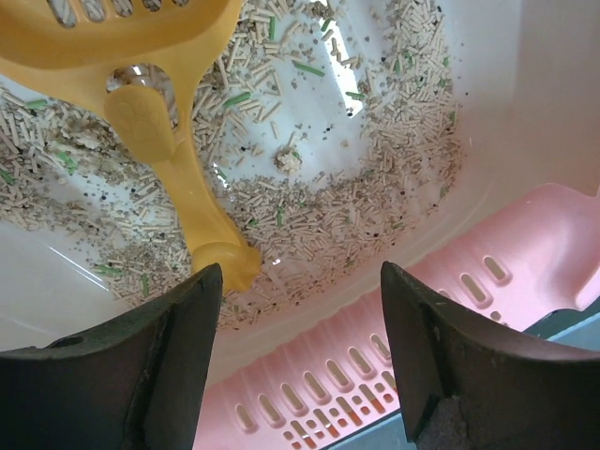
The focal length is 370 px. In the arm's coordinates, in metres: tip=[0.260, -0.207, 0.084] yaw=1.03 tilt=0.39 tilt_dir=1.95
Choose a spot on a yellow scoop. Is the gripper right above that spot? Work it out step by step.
Yellow scoop: pixel (66, 63)
Where the gripper would land: (270, 196)
Gap right in the picture ≈ -0.074 m
Gap up in the picture ≈ 0.077 m
Picture right, in the arm's axes = (cos(yaw), sin(yaw)) = (cos(1.03), sin(1.03)) = (0.515, 0.857)
Picture up, in the arm's axes = (-sin(yaw), cos(yaw)) = (-0.857, 0.515)
Move = gap right × picture right + gap up × picture up = -0.074 × (0.515, 0.857) + 0.077 × (-0.857, 0.515) = (-0.104, -0.024) m
Target = tip + move = (0.260, -0.207) + (-0.104, -0.024) = (0.156, -0.231) m
Length of the move = √((-0.104)² + (-0.024)²) = 0.107 m
Lined up (within 0.02 m)? 0.107 ≥ 0.02, so no
